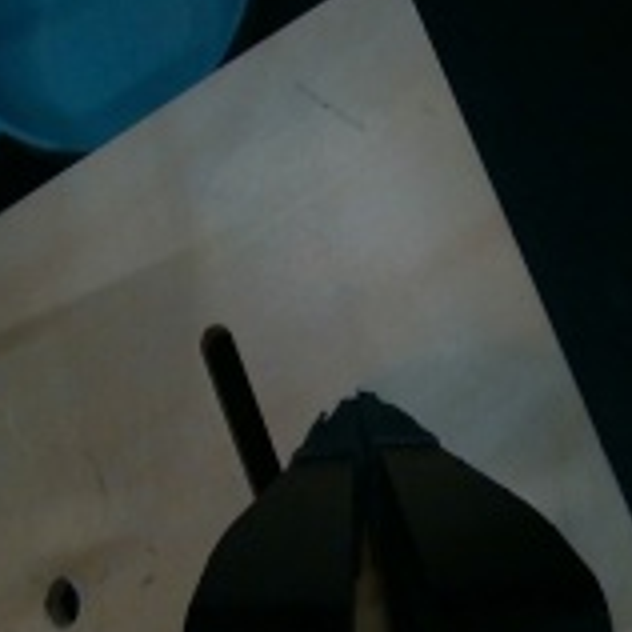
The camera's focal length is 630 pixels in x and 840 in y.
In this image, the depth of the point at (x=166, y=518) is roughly 14 centimeters.
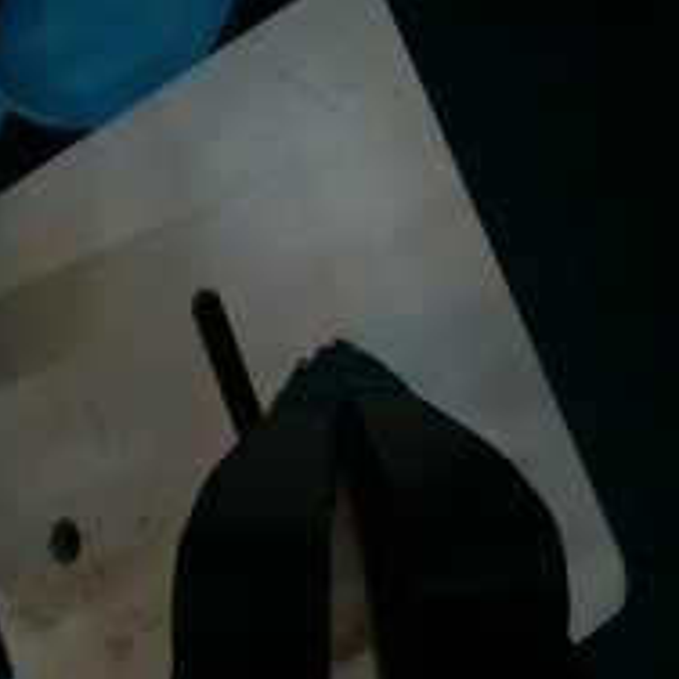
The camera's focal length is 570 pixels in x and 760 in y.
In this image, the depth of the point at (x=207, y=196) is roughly 15 centimeters.
